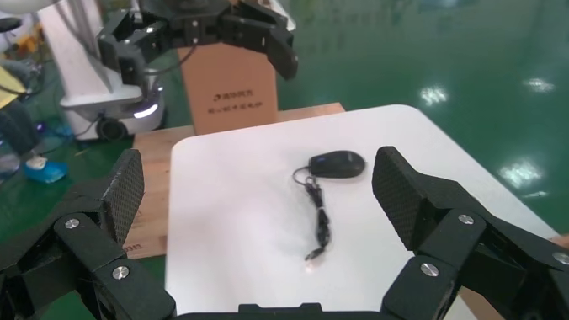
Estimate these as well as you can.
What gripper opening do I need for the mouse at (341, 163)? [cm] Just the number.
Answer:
5.0
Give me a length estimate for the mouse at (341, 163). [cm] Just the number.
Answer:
10.1
